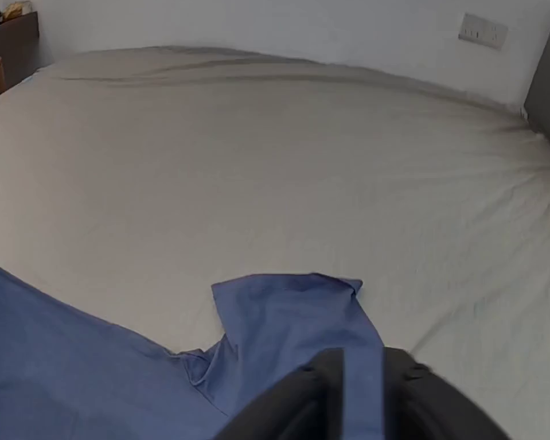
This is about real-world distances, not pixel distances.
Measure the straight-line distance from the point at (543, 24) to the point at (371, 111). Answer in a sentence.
The distance is about 80.1 cm.
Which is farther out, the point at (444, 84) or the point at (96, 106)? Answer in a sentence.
It's the point at (444, 84).
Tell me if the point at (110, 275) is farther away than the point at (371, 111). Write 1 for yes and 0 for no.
0
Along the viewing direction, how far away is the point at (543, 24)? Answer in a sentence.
The depth is 73.8 cm.
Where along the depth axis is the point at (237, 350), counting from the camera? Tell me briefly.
Estimated at 32.6 cm.
